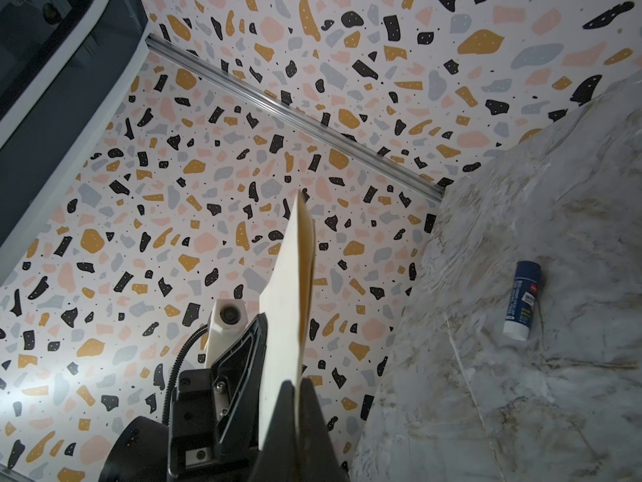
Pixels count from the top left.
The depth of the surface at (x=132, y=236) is 69.1 centimeters.
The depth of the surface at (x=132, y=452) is 22.0 centimeters.
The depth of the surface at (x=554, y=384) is 32.0 centimeters.
